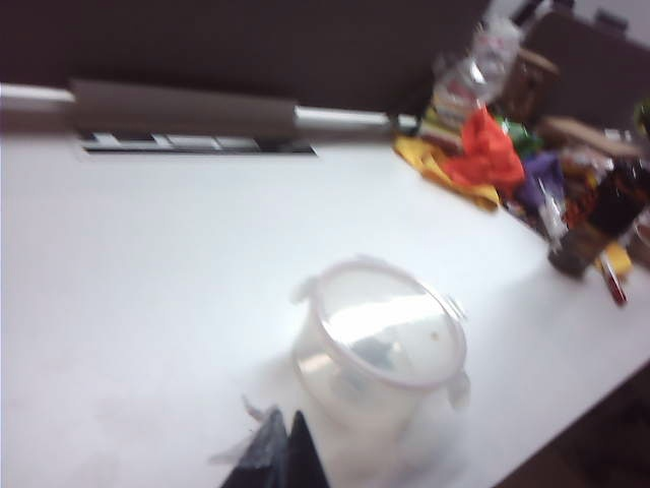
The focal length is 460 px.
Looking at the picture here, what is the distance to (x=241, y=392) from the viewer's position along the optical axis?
414 mm

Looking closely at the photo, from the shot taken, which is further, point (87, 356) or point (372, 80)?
point (372, 80)

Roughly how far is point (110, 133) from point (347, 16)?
44.0cm

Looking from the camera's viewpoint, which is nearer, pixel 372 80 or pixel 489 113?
pixel 372 80

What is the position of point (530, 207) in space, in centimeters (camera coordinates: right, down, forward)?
(41.3, -7.8, 97.1)

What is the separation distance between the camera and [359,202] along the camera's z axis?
75.5 centimetres

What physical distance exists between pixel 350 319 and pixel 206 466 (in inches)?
6.76

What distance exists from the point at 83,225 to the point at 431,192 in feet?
1.977

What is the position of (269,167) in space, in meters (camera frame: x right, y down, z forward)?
(-0.103, -0.125, 0.740)

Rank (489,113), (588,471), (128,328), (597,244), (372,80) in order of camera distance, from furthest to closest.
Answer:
(588,471), (489,113), (372,80), (597,244), (128,328)

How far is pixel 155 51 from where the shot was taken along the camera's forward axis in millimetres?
672

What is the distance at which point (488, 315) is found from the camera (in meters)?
0.639

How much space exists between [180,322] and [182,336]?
1.6 cm

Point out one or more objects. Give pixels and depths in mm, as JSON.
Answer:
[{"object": "box", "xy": [381, 351], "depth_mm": 418}]

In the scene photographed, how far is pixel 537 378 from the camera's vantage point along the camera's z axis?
1.887 feet

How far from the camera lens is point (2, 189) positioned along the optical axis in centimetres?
50.0

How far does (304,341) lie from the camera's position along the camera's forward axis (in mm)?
486

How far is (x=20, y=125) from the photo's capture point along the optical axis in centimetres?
59.6
